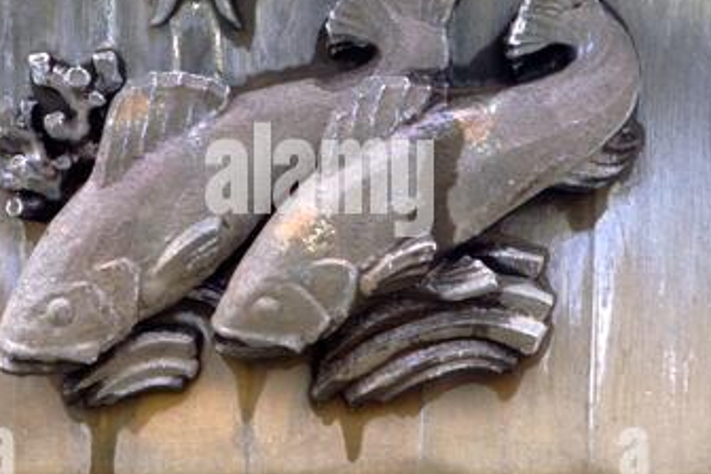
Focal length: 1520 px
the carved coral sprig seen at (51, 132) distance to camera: 144.0 centimeters
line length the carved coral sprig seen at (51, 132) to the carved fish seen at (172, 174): 12.6 centimeters
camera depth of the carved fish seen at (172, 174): 141.6 centimeters
